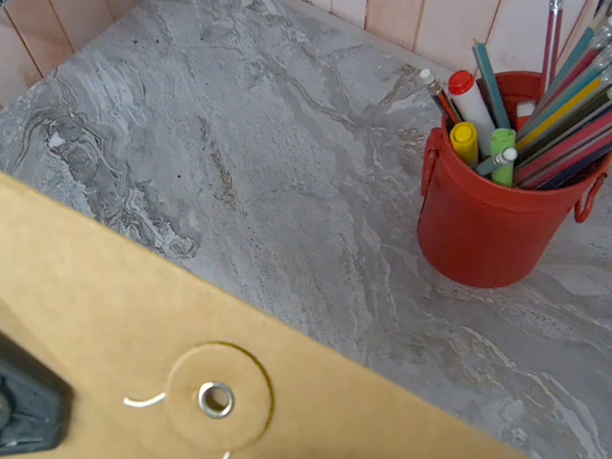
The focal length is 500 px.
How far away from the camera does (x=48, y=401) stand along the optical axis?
0.11 m

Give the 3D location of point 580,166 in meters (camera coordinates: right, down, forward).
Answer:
(0.159, -0.034, 0.338)

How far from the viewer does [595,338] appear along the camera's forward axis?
400 mm

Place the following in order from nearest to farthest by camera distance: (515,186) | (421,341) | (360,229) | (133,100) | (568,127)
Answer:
(568,127) < (515,186) < (421,341) < (360,229) < (133,100)

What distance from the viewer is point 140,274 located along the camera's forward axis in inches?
4.38

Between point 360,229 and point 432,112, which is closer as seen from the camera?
point 360,229

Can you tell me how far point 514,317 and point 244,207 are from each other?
23.8 centimetres

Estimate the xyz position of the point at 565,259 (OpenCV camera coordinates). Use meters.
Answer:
(0.196, 0.024, 0.434)

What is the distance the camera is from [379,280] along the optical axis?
431 millimetres

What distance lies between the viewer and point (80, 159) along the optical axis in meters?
0.52

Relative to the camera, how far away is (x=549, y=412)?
373 millimetres

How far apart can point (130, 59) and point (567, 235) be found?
0.49m

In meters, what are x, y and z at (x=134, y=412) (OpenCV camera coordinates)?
(-0.041, 0.040, 0.112)

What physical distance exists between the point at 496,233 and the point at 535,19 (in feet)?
0.76

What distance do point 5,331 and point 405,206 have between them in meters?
0.39

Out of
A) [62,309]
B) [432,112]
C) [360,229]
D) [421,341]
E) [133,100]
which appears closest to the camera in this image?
[62,309]

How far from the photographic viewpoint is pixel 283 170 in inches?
19.52

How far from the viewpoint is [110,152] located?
52.0 centimetres

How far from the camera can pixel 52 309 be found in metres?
0.11

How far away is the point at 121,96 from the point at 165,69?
60 millimetres

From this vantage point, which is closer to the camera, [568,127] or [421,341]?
[568,127]

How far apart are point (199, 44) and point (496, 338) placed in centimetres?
43.9

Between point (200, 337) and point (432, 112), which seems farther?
point (432, 112)
